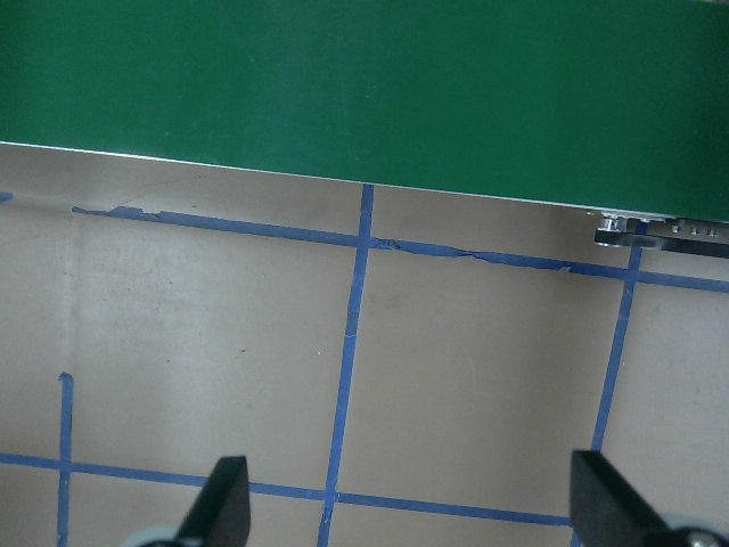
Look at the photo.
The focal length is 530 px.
farther from viewpoint point <8, 455> vs point <276, 140>: point <8, 455>
point <406, 391> camera range: 48.3 cm
further back: point <346, 408> or point <302, 139>: point <346, 408>
farther target (point <187, 456>, point <336, 50>): point <187, 456>
